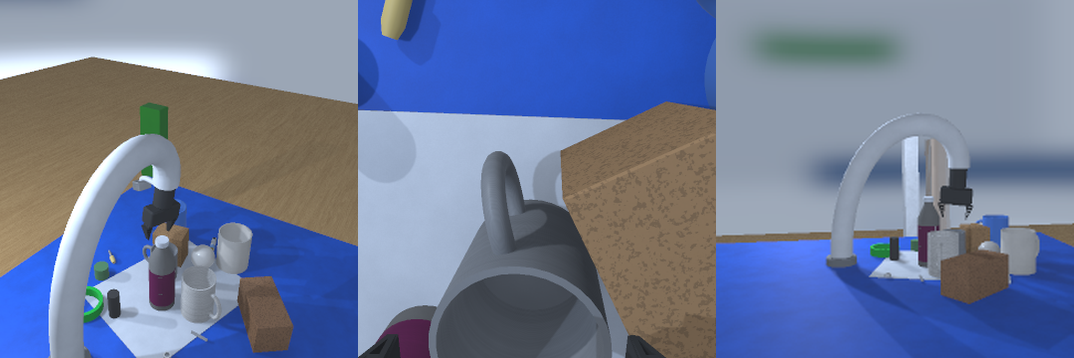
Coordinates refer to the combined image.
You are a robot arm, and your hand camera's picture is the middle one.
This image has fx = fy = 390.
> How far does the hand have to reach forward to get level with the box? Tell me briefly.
Around 21 mm to go.
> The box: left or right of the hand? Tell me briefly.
Right, that's it.
